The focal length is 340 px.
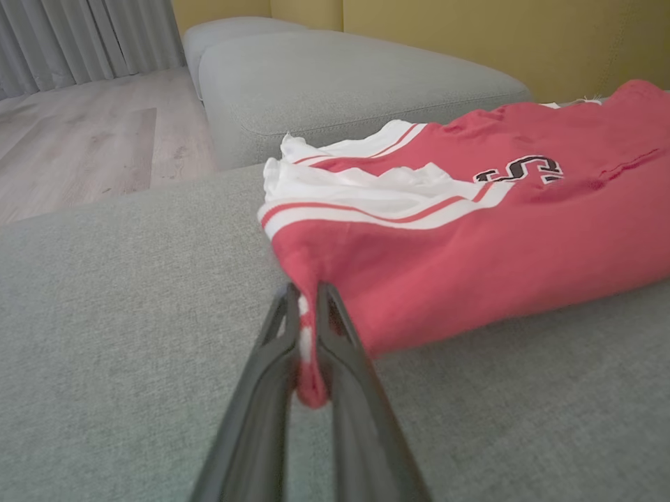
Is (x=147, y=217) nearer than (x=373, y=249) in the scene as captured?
No

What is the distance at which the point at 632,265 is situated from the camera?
153 millimetres

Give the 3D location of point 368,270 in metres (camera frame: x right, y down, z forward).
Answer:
(0.012, 0.007, 0.123)

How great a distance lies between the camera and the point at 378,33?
1.164 meters

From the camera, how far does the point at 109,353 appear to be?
14.2cm

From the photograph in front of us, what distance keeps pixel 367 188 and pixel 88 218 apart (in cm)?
22.6

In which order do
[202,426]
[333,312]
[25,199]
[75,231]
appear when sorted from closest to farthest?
[333,312]
[202,426]
[75,231]
[25,199]

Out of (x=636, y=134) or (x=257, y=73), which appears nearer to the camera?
(x=636, y=134)

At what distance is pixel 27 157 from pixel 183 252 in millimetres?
1841

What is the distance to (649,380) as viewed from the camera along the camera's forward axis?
0.423ft

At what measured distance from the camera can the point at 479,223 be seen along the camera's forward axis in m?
0.154

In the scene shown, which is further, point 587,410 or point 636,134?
point 636,134

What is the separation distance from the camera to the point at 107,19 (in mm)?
2596

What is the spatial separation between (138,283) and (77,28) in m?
3.553

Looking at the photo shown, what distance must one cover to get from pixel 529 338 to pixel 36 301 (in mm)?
249

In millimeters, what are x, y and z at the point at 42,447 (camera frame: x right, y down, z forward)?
(-108, 73, 111)

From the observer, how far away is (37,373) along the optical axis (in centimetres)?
13.6

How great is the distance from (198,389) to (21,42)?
374.4 cm

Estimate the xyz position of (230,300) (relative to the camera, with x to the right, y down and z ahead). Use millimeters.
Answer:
(-52, 25, 164)

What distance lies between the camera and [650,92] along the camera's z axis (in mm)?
356

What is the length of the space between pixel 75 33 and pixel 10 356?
3571 millimetres

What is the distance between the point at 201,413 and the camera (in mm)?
121

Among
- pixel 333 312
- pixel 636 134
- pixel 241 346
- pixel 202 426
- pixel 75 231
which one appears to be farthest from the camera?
pixel 636 134
